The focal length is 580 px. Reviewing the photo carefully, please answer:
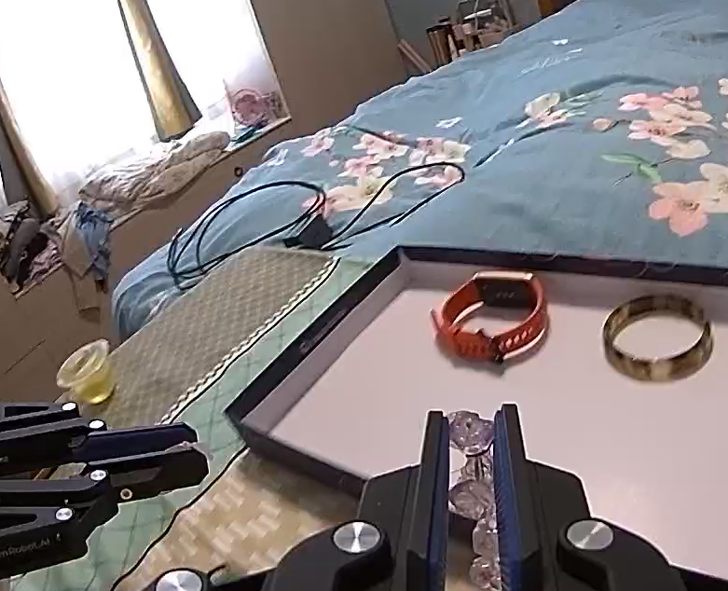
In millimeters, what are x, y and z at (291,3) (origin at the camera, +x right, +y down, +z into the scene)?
(-388, -1357, 2436)

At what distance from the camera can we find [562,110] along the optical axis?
2.569 ft

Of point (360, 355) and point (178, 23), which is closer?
point (360, 355)

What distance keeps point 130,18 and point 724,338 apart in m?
2.696

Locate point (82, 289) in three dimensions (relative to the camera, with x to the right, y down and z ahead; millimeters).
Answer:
(-1086, -19, 2007)

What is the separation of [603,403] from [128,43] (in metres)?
2.696

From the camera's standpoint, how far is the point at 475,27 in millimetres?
2386

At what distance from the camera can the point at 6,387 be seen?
1826 millimetres

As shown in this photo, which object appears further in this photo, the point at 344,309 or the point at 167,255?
the point at 167,255

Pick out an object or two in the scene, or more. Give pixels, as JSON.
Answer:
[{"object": "clear bead bracelet", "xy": [469, 496]}]

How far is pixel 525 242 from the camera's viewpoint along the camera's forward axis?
556 millimetres

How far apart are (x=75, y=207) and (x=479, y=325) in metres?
2.207

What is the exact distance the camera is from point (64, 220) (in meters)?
2.027

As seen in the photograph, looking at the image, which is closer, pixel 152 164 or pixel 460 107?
pixel 460 107

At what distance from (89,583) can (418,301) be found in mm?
294

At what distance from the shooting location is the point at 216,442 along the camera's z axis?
35.7 centimetres

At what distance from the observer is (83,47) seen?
218.4 centimetres

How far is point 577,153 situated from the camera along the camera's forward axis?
24.36 inches
